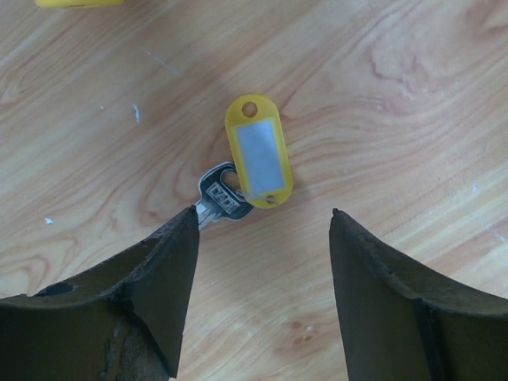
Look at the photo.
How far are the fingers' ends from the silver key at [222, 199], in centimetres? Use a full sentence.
Measured from the fingertips, the silver key at [222, 199] is 2.4 centimetres away.

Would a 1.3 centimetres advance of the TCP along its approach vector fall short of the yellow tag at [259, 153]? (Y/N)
Y

